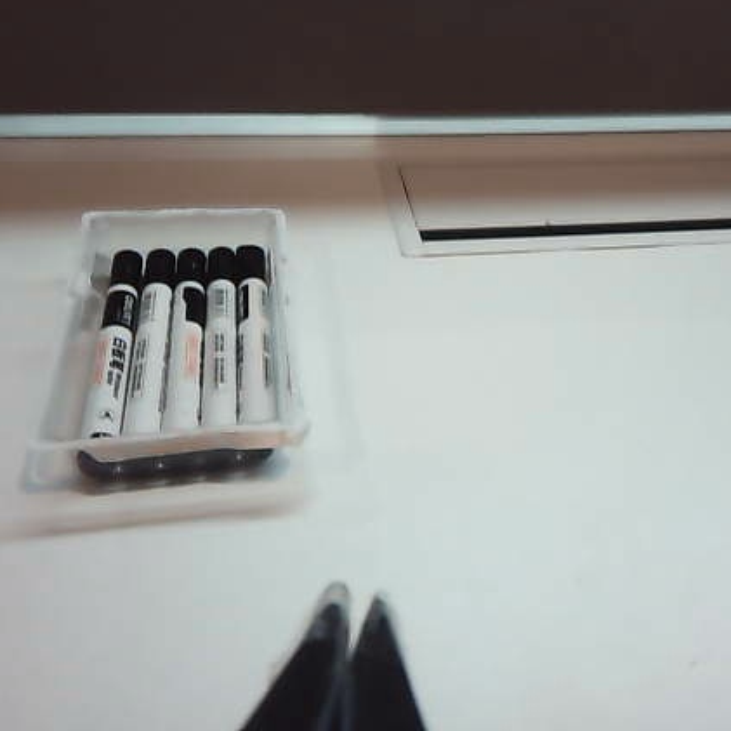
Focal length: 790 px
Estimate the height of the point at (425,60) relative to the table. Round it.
6 cm
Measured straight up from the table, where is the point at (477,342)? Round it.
0 cm
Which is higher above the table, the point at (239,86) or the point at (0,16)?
the point at (0,16)
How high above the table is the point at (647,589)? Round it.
0 cm
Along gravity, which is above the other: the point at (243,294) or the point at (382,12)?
the point at (382,12)
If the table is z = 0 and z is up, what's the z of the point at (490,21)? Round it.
9 cm
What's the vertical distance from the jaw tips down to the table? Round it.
18 cm
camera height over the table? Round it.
27 cm
